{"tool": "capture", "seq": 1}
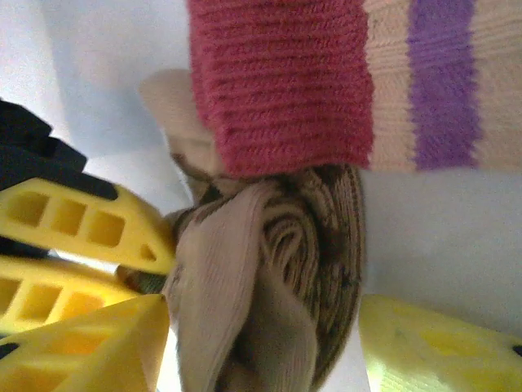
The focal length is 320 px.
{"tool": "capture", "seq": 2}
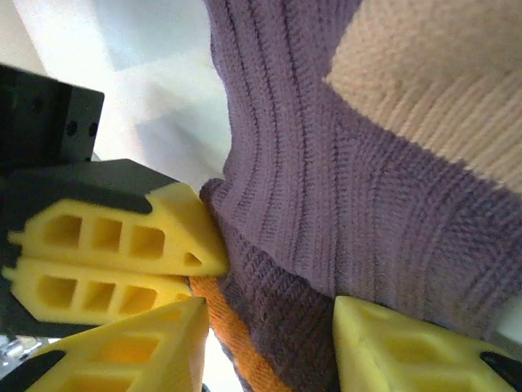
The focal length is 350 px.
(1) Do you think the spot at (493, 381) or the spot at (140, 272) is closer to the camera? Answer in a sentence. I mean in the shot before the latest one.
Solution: That would be the spot at (493, 381).
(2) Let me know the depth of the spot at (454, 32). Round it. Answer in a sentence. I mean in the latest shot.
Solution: It's about 0.05 m away.
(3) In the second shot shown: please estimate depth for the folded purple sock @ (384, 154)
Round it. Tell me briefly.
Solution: About 0.07 m from the camera.
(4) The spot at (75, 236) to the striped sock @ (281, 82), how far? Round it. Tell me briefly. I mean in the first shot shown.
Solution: Somewhere around 0.08 m.
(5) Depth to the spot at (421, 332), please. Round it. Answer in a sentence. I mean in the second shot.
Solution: Its depth is about 0.07 m.
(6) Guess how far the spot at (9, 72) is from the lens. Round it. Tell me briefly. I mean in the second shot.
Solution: Roughly 0.11 m.
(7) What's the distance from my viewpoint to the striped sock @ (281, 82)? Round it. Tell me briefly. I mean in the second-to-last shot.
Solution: Somewhere near 0.07 m.
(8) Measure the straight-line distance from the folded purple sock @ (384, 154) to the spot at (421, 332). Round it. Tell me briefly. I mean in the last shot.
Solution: About 0.04 m.
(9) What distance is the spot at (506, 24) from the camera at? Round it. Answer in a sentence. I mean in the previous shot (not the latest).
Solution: The depth is 0.05 m.
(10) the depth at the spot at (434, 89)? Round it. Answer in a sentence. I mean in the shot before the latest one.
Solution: I'd estimate 0.06 m.
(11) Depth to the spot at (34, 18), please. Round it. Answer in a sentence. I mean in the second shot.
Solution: I'd estimate 0.43 m.
